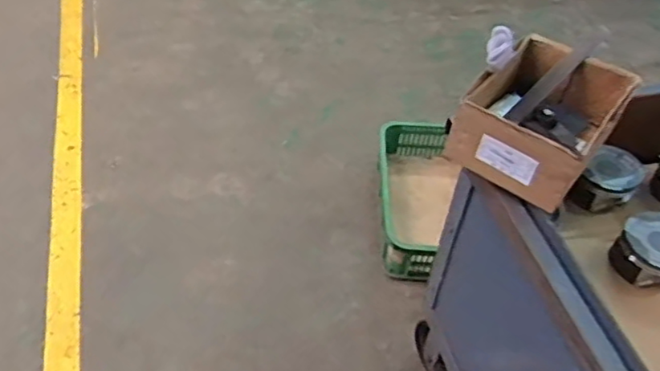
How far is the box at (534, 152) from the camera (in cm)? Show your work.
Endpoints: (573, 50), (499, 187)
Actual span ≈ 19.7 cm
Apparent span = √((573 - 499)² + (187 - 50)²) = 156 px
Focal length ≈ 590 px
Depth = focal length × actual span / apparent span = 590 × 19.7 / 156 = 74.5 cm
